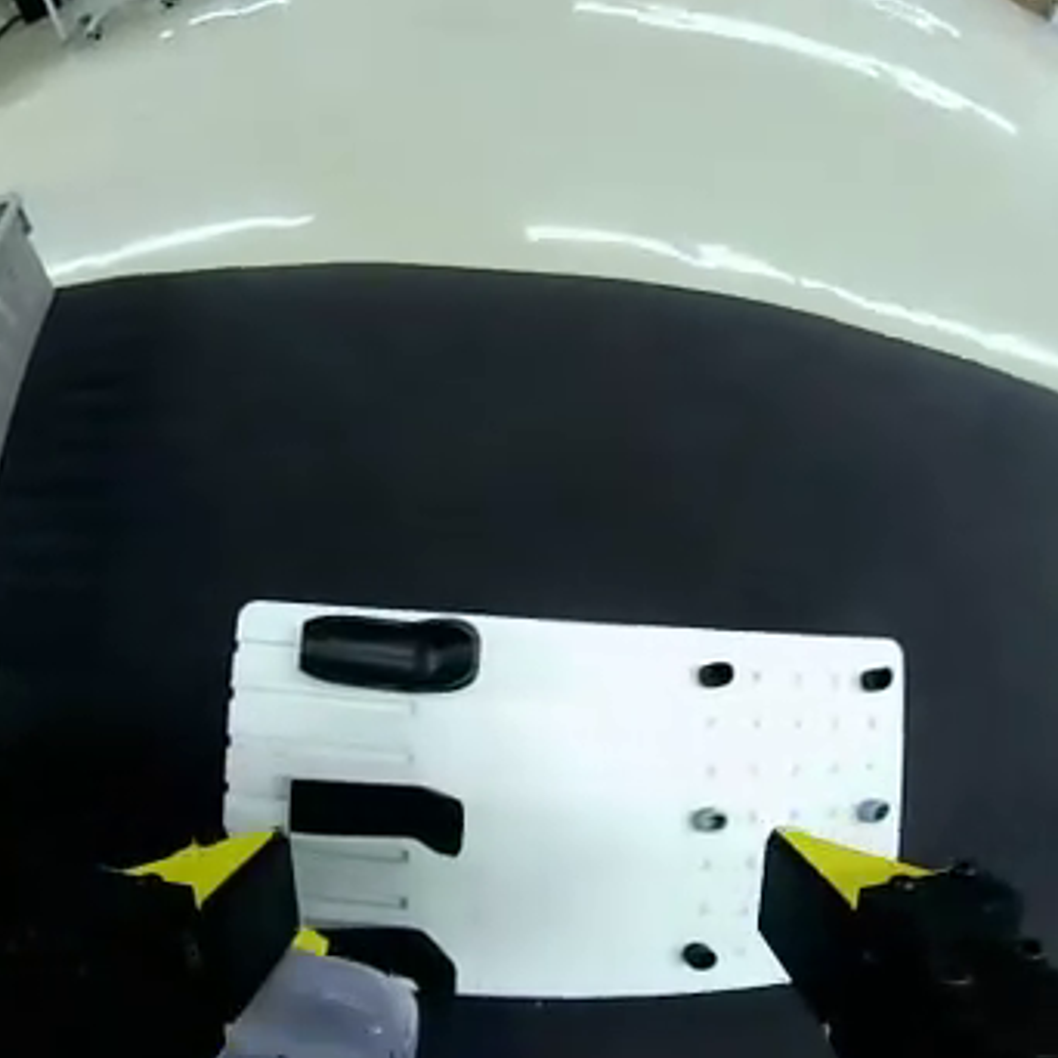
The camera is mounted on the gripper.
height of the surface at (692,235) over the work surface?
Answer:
0.016 m
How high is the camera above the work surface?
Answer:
0.262 m
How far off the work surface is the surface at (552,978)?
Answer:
0.000 m
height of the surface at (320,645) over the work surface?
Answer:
0.030 m
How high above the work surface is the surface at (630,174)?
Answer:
0.043 m
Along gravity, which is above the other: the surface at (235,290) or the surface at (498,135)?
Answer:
the surface at (498,135)
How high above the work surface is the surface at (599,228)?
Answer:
0.015 m
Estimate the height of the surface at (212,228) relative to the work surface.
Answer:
0.016 m
